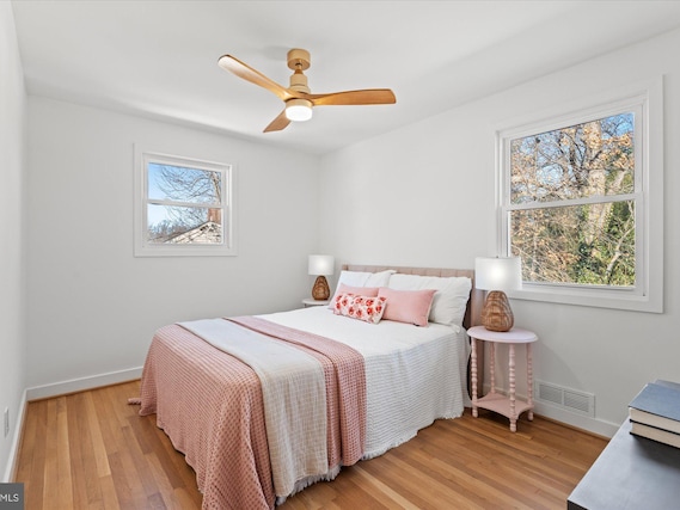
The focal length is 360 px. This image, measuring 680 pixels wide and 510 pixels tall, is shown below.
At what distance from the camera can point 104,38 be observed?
2.26 metres

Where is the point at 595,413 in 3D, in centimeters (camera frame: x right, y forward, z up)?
(179, 262, -112)

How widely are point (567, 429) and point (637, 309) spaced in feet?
3.21

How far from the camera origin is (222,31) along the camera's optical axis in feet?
7.28

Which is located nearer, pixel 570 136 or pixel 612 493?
pixel 612 493

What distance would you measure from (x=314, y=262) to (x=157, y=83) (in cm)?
257

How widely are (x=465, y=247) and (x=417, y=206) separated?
70cm

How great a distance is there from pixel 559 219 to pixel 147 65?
3342mm

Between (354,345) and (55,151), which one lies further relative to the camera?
(55,151)

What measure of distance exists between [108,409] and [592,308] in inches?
149

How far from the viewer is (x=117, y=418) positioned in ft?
8.82

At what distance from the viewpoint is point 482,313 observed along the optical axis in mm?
2905

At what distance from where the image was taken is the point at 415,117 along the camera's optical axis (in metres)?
3.66

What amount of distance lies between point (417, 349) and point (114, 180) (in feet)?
10.5

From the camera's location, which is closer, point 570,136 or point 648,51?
point 648,51

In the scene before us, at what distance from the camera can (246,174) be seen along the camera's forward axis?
4.35m

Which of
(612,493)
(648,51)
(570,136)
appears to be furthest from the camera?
(570,136)

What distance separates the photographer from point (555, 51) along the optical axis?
2521mm

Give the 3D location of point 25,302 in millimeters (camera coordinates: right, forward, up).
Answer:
(-2645, 2902, -402)

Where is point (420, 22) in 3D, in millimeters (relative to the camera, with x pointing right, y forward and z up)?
(473, 2177, 1394)

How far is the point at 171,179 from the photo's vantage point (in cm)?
388

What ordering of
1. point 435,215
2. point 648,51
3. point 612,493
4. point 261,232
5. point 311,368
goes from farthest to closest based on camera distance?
point 261,232, point 435,215, point 648,51, point 311,368, point 612,493

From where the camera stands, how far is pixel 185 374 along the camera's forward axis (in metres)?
2.15
